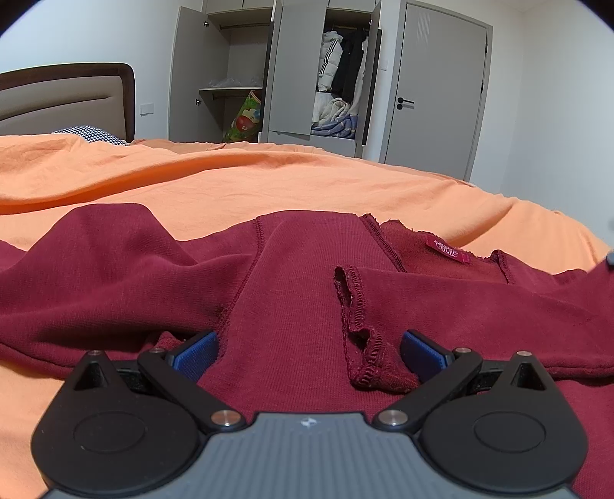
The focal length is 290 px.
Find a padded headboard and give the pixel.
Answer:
(65, 100)

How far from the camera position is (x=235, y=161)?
0.430 metres

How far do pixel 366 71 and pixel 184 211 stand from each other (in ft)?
8.505

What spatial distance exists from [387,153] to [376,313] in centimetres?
268.5

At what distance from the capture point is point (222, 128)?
3014 mm

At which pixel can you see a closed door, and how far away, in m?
(434,88), 2.117 m

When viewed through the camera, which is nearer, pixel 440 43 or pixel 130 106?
pixel 130 106

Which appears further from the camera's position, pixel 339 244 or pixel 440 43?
pixel 440 43

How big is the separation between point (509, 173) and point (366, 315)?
2967 mm

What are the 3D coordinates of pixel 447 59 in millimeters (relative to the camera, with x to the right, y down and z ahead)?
(1261, -1907, 1935)

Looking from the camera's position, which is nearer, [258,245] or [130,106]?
[258,245]

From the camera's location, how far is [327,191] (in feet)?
1.248

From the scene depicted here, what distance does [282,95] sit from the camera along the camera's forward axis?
7.630ft

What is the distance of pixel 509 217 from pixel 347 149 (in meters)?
2.309

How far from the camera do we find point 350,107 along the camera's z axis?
7.764 ft

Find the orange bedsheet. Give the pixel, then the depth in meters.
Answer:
(230, 180), 0.374 meters

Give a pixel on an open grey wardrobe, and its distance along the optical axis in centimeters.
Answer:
[276,73], 222.0 centimeters

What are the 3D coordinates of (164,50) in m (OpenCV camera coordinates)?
(-1.266, -1.861, 1.720)

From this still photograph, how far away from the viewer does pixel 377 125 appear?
2388 millimetres

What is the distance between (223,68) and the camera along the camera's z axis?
262.6 cm

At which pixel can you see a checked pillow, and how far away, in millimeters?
[92, 134], 1027 millimeters

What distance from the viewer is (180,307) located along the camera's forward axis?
0.140 metres
